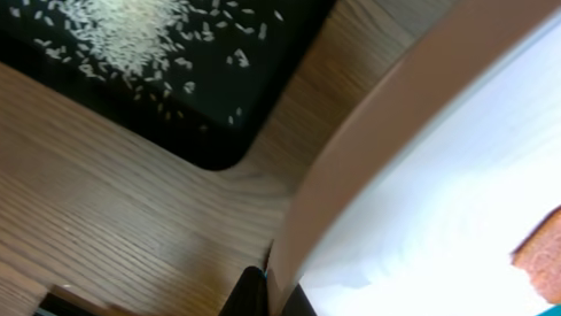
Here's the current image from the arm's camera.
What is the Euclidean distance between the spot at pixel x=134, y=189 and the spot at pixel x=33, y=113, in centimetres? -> About 9.8 cm.
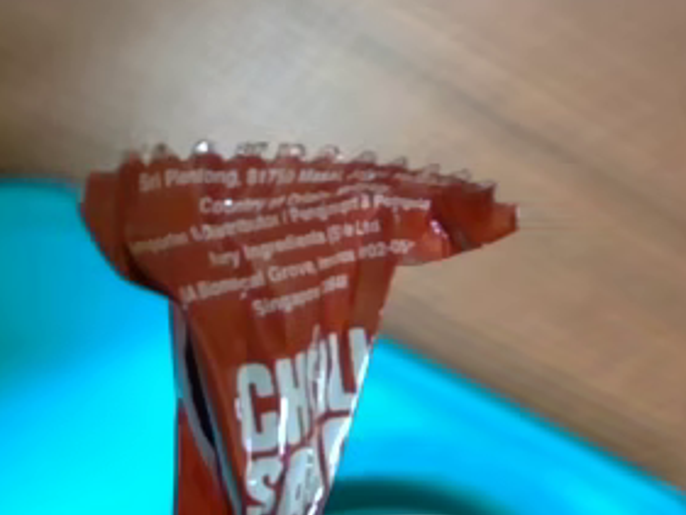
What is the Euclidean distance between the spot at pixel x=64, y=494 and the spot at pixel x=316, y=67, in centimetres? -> About 14.2 cm.
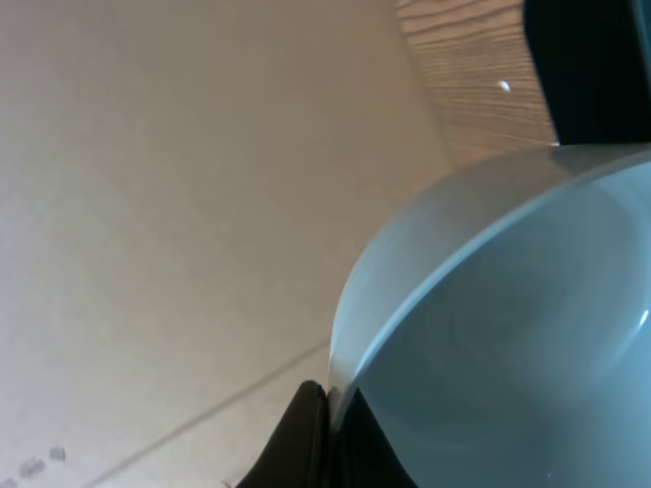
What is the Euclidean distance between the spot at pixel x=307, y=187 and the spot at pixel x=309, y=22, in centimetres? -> About 12.5 cm.
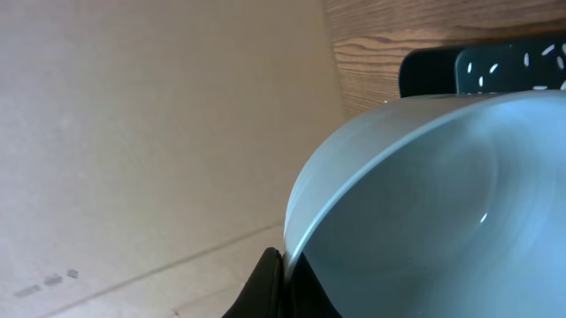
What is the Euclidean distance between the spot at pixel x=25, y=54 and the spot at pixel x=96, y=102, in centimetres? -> About 7.5 cm.
